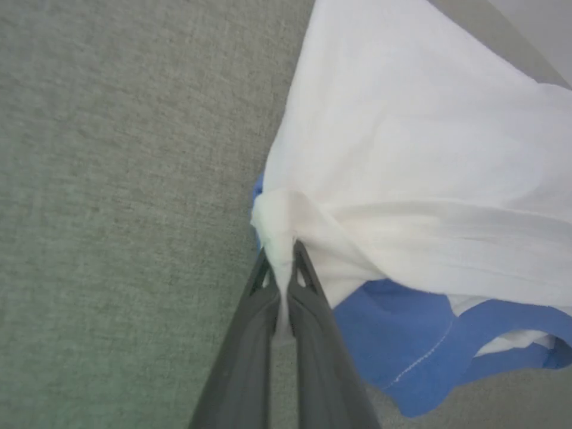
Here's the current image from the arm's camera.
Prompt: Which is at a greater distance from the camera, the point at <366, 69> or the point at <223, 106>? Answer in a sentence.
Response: From the camera's viewpoint, the farther of the point at <366, 69> and the point at <223, 106> is the point at <366, 69>.

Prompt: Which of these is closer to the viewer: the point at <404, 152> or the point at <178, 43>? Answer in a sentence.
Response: Comparing how far the point at <404, 152> and the point at <178, 43> are from the camera, the nearer is the point at <178, 43>.

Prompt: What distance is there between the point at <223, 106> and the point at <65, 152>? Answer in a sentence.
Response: Between the point at <223, 106> and the point at <65, 152>, the distance is 0.056 meters.

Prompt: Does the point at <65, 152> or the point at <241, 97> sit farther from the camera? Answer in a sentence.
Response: Measured from the camera, the farther of the point at <65, 152> and the point at <241, 97> is the point at <241, 97>.

